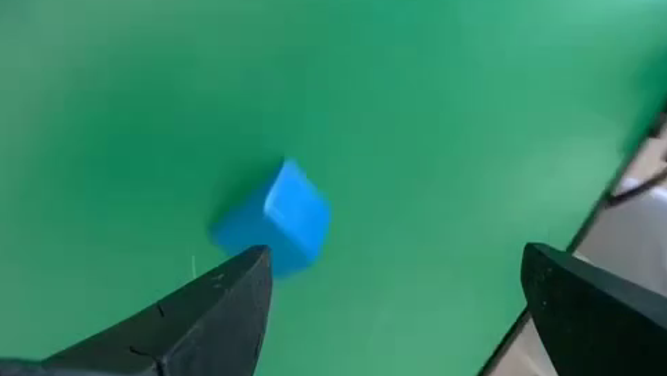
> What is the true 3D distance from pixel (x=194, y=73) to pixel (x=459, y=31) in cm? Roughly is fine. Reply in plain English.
Best guess: 12 cm.
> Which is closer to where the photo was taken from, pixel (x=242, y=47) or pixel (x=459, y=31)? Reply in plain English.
Pixel (x=242, y=47), I think.
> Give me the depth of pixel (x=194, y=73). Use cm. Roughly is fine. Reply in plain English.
About 16 cm.
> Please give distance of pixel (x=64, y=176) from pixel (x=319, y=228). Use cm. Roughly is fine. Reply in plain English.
I get 9 cm.
